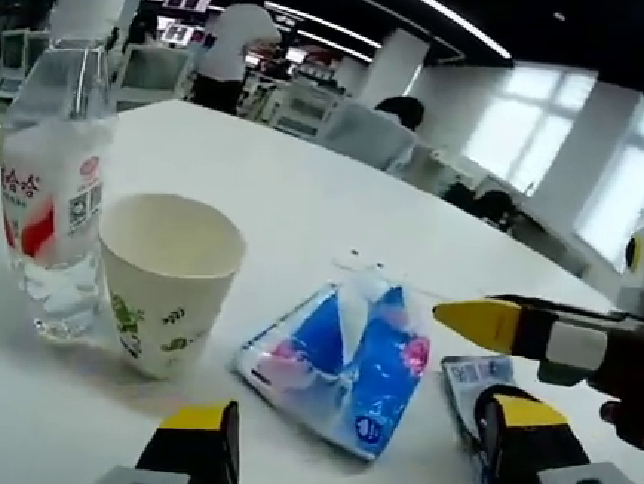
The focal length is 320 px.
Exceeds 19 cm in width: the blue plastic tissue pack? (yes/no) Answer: No
